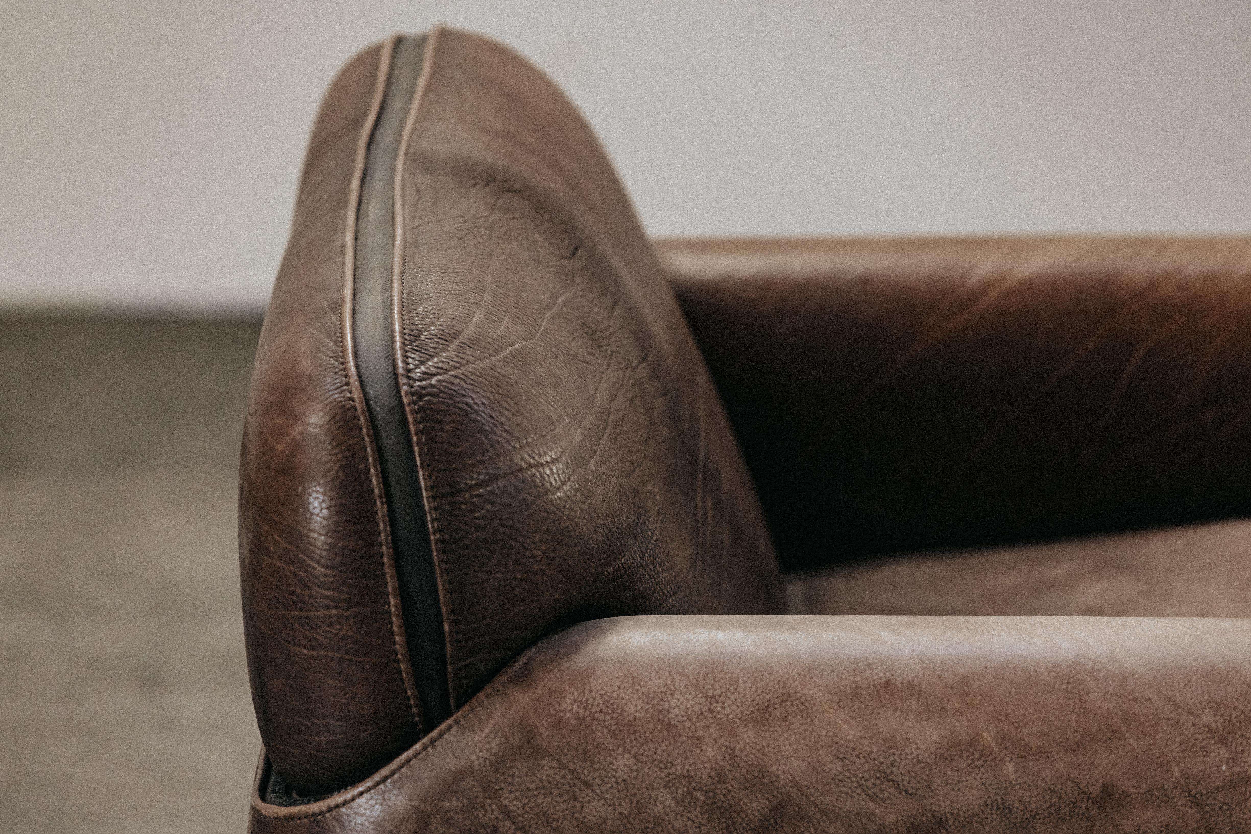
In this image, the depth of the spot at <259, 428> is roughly 732 millimeters.
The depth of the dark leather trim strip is 720 millimeters.
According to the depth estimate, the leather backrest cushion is 740 millimeters from the camera.
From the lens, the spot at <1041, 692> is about 690 millimeters away.
